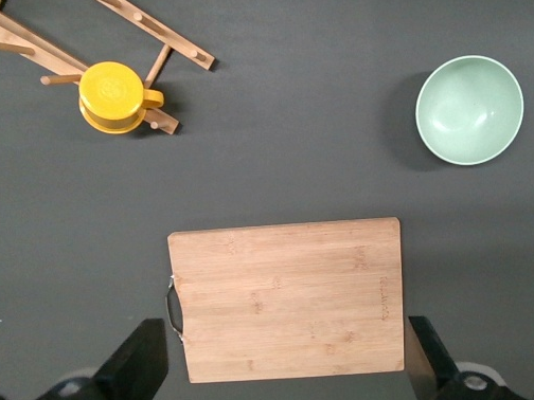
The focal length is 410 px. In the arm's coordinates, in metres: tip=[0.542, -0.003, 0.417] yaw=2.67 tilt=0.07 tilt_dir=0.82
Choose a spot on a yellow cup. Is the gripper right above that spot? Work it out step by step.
Yellow cup: pixel (116, 100)
Going straight down, the gripper lands at: (312, 185)
Gap right in the image ~ -0.217 m
Gap up in the image ~ 0.119 m
Image right, in the arm's axes = (cos(yaw), sin(yaw)) = (cos(2.67), sin(2.67)) = (-0.891, 0.454)
Image up, in the arm's axes = (-sin(yaw), cos(yaw)) = (-0.454, -0.891)
Move = gap right * image right + gap up * image up = -0.217 * (-0.891, 0.454) + 0.119 * (-0.454, -0.891) = (0.139, -0.205) m
Target = tip + move = (0.542, -0.003) + (0.139, -0.205) = (0.681, -0.208) m
Distance to move = sqrt(0.139**2 + (-0.205)**2) = 0.248 m
Lined up (within 0.02 m)? 0.248 >= 0.02, so no
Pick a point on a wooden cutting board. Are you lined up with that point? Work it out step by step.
Wooden cutting board: pixel (287, 301)
Going straight down, the gripper lands at: (312, 185)
Gap right in the image ~ -0.039 m
Gap up in the image ~ -0.169 m
Image right, in the arm's axes = (cos(yaw), sin(yaw)) = (cos(2.67), sin(2.67)) = (-0.891, 0.454)
Image up, in the arm's axes = (-sin(yaw), cos(yaw)) = (-0.454, -0.891)
Move = gap right * image right + gap up * image up = -0.039 * (-0.891, 0.454) + (-0.169) * (-0.454, -0.891) = (0.111, 0.133) m
Target = tip + move = (0.542, -0.003) + (0.111, 0.133) = (0.653, 0.130) m
Distance to move = sqrt(0.111**2 + 0.133**2) = 0.173 m
Lined up (within 0.02 m)? 0.173 >= 0.02, so no
